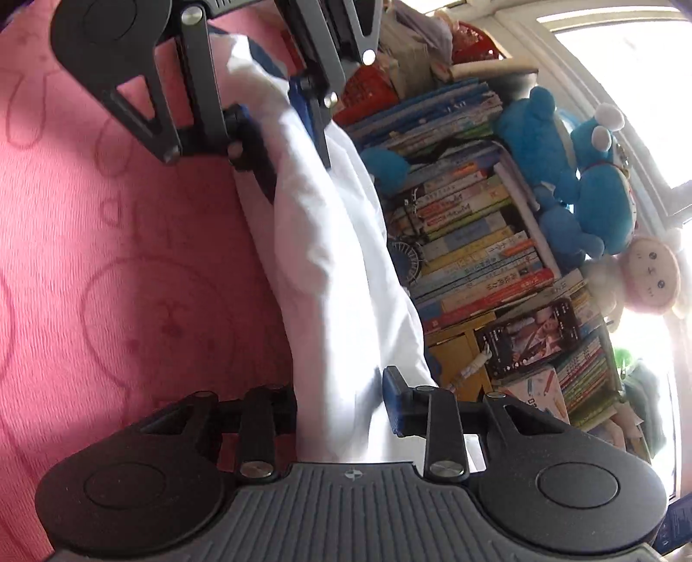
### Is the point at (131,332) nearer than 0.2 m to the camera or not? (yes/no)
yes

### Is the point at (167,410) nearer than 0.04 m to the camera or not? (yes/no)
no

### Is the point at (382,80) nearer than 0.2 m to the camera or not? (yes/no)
no

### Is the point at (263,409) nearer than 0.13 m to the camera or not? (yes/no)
yes

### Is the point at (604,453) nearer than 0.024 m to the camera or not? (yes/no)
no

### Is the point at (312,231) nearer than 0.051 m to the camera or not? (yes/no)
no

